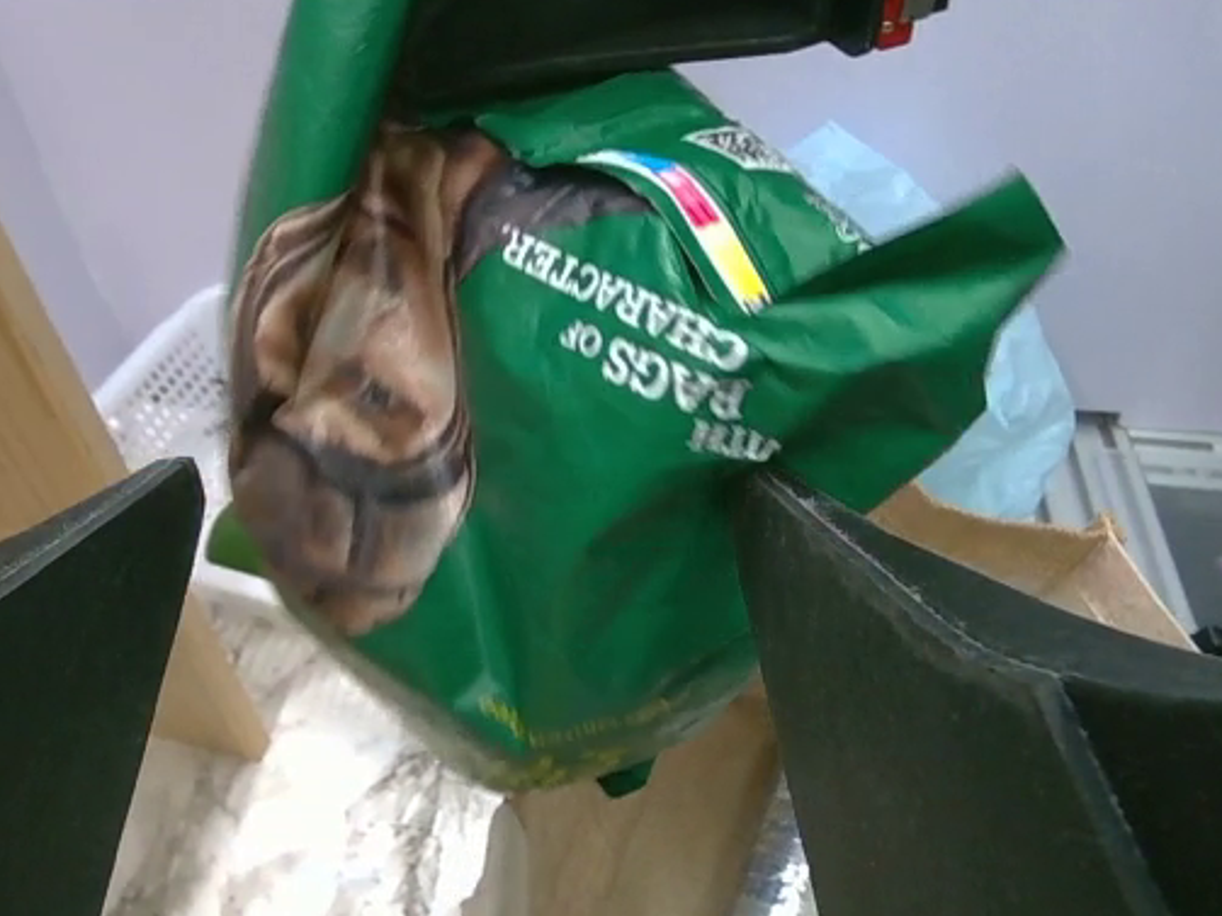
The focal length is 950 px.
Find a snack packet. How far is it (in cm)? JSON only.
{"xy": [530, 326], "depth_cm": 14.6}
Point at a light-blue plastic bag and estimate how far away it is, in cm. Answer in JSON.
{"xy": [994, 472], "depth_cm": 56.6}
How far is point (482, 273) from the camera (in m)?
0.154
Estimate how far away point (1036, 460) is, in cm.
57.4
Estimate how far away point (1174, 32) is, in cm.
53.1
